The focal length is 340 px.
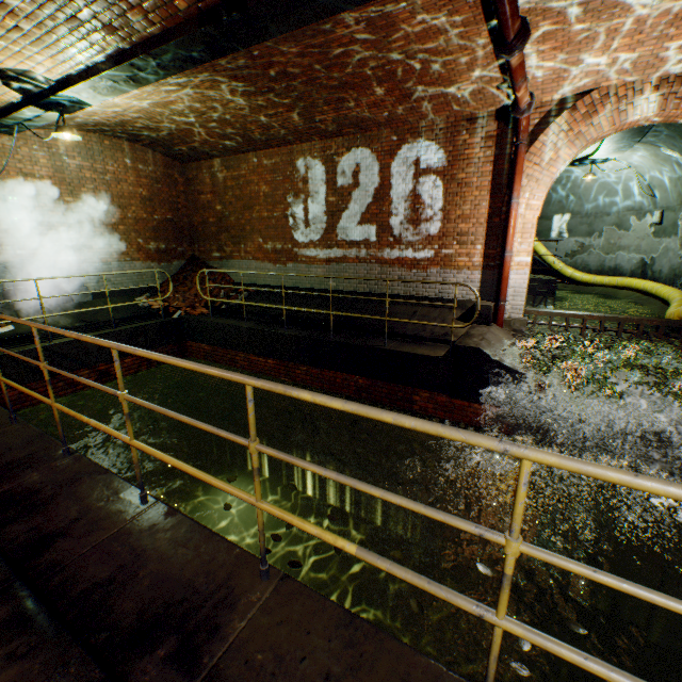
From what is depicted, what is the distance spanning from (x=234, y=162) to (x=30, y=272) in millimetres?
5990

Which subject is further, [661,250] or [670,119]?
[661,250]

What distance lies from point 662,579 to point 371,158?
957cm

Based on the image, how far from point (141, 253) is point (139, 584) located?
35.0ft

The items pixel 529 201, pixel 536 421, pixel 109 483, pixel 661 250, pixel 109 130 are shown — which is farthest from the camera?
pixel 661 250

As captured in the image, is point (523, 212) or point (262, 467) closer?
point (523, 212)

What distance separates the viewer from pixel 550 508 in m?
6.02

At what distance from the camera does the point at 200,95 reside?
262 inches

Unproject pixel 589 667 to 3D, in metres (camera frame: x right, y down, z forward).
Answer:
(0.86, 1.13, 1.18)

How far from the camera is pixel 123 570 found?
2.14 meters

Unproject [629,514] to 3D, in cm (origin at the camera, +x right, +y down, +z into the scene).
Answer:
(459, 276, 543)

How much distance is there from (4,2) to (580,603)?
12074 mm

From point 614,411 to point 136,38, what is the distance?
833cm

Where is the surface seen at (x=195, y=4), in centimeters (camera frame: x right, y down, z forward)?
(-158, -365, 371)

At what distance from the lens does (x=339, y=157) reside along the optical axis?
8.52m

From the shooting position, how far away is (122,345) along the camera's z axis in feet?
7.41

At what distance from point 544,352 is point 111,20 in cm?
814

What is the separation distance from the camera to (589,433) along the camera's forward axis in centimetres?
543

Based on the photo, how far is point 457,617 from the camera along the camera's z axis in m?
6.35

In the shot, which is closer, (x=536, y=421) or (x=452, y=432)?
(x=452, y=432)

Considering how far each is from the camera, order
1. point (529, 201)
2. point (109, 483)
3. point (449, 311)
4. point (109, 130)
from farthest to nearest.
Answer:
point (109, 130), point (449, 311), point (529, 201), point (109, 483)

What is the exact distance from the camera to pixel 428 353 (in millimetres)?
6293

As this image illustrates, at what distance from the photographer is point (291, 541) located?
26.3 ft
